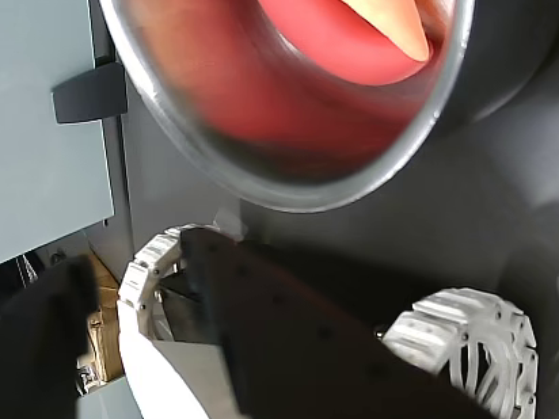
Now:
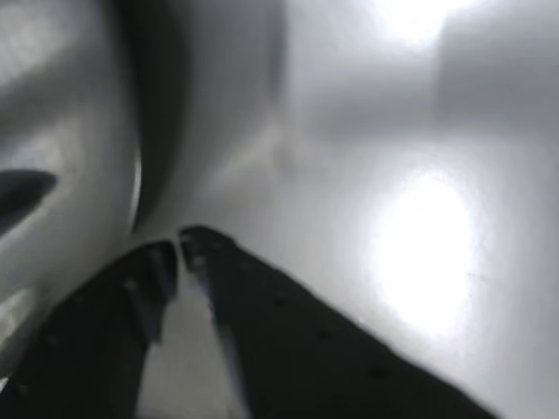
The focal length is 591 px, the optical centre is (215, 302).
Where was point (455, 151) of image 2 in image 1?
out of view
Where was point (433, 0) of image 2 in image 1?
out of view
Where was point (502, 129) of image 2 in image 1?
out of view
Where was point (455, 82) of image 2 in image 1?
out of view
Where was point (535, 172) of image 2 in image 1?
out of view
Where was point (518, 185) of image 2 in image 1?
out of view
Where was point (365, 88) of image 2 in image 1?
out of view
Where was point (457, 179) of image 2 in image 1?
out of view
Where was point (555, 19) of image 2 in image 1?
out of view
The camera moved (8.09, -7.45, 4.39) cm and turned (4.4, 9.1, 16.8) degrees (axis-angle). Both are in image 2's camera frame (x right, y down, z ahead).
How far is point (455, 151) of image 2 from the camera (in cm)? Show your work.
Same point in image 1: out of view, so can't triangulate
Depth ≈ 10.6 cm
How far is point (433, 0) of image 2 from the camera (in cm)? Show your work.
Same point in image 1: out of view, so can't triangulate
Depth ≈ 8.8 cm
